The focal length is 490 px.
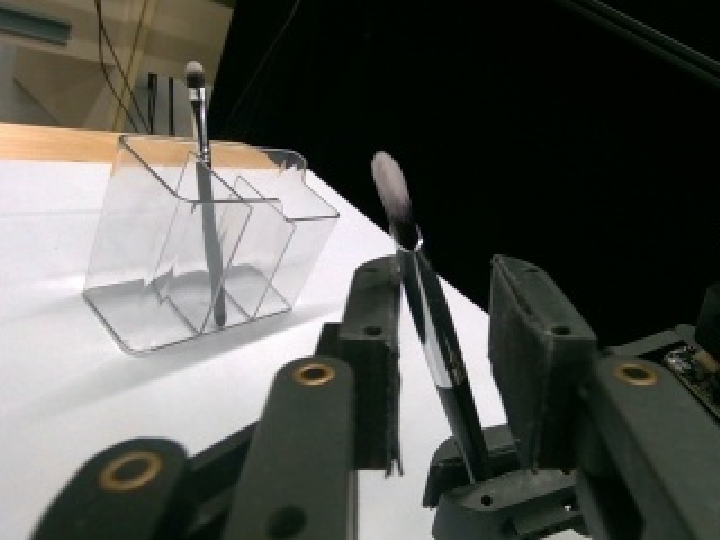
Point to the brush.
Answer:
[430,325]

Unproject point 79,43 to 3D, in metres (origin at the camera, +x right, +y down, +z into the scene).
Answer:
(-0.741, -0.602, 1.349)

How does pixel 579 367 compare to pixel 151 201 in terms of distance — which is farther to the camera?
pixel 151 201

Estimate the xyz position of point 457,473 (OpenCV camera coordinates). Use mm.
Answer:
(28, 58, 136)

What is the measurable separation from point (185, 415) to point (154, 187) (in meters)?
0.12

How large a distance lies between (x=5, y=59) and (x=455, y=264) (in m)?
1.88

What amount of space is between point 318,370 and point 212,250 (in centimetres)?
20.5

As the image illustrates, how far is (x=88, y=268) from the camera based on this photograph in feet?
0.93

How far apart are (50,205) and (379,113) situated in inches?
37.52

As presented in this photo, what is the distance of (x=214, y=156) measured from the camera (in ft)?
0.99

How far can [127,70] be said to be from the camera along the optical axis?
146.4cm

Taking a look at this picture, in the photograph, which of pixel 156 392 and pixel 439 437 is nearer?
pixel 156 392

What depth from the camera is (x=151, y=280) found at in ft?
0.83

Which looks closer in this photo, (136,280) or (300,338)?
(136,280)

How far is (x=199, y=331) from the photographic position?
301mm

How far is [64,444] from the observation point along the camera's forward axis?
0.718 feet

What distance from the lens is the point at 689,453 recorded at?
5.4 centimetres

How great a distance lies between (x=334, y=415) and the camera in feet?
0.20

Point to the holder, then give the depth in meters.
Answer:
[199,241], 0.251 meters
